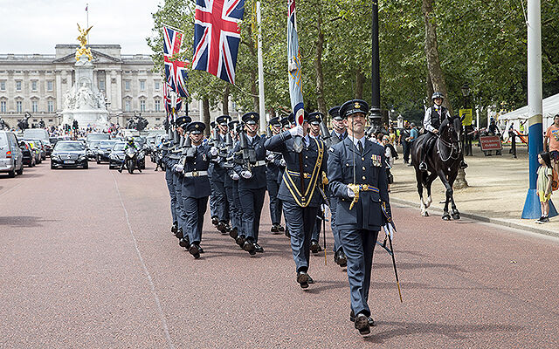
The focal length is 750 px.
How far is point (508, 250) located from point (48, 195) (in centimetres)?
1597

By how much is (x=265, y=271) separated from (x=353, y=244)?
3.00m

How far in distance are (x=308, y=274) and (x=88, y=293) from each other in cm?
266

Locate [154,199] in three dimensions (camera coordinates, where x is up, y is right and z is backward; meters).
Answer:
(-0.70, -3.54, -21.12)

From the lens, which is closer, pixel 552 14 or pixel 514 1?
pixel 514 1

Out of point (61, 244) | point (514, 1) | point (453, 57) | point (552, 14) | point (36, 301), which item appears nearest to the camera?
point (36, 301)

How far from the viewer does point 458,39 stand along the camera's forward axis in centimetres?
2989

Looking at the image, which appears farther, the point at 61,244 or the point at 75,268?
the point at 61,244

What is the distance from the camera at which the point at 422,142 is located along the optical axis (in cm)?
1662

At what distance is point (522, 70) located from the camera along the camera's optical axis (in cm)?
3725

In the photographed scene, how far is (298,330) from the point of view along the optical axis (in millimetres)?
6727

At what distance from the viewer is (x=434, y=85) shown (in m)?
22.5

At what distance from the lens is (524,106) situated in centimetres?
4222

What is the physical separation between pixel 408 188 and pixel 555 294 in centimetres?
1515

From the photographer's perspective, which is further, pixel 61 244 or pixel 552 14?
pixel 552 14

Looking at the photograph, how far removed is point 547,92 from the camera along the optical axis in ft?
143

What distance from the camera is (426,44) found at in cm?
2253

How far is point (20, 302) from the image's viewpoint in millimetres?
8086

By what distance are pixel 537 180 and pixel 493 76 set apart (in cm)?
1969

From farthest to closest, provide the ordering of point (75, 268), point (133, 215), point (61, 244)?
point (133, 215), point (61, 244), point (75, 268)

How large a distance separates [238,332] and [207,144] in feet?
17.0

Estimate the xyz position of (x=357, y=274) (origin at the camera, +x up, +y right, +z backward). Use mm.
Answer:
(-893, 698, -6672)

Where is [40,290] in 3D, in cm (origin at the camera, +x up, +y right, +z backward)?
(-135, -278, -871)
